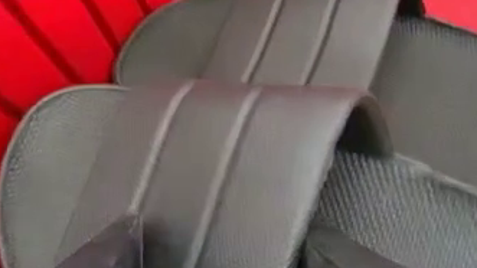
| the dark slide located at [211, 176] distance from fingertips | 1.5 centimetres. |
